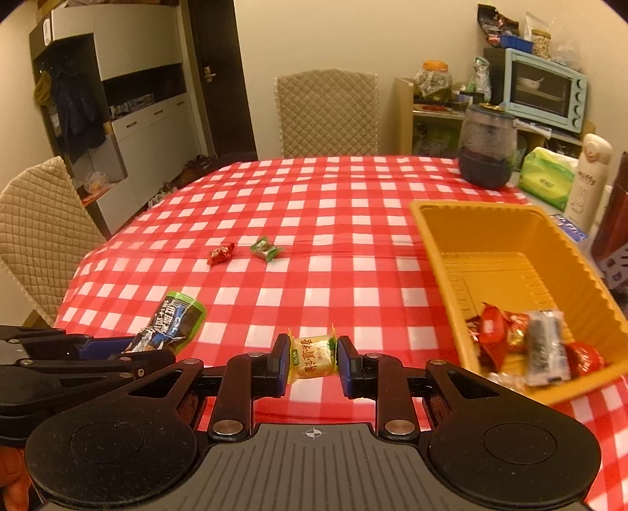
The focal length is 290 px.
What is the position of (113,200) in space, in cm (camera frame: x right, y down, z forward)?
(-149.3, -53.2, 179.0)

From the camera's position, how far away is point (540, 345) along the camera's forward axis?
0.695 ft

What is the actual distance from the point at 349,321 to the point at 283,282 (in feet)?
0.320

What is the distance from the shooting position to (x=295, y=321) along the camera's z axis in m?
0.303

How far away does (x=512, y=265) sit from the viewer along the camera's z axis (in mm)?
328

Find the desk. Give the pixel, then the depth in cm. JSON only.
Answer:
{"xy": [353, 197], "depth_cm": 49.4}

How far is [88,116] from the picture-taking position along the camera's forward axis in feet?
4.666

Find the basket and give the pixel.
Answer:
[443, 251]

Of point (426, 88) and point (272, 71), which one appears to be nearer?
point (426, 88)

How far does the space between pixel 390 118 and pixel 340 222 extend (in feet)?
3.563

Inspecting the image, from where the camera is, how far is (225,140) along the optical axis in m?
2.964

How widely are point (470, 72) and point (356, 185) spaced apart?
111.8cm

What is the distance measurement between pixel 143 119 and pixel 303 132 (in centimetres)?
174.2

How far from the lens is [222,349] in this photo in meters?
0.282

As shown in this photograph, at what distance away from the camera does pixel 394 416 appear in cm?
6.2

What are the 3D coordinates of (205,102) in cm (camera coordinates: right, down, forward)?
(-117.7, -184.3, 267.3)

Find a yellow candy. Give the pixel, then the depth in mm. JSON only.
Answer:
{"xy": [314, 355], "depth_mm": 132}

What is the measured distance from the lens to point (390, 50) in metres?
1.020

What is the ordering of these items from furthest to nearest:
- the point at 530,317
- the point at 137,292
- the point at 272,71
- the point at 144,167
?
1. the point at 144,167
2. the point at 272,71
3. the point at 137,292
4. the point at 530,317

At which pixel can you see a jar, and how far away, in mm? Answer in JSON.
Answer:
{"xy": [487, 157], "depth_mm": 456}

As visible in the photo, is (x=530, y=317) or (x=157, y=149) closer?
(x=530, y=317)
